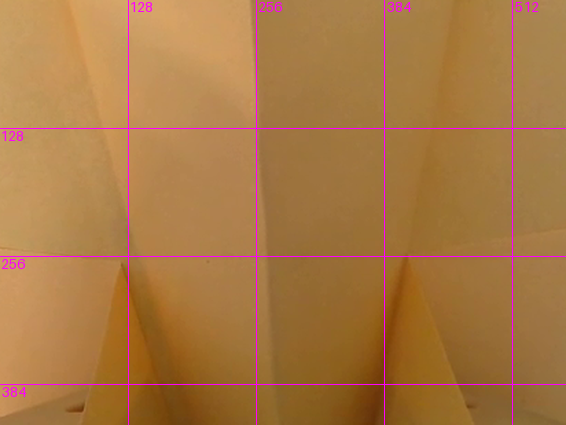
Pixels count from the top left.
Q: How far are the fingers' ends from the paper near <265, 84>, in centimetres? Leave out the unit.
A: 5.8
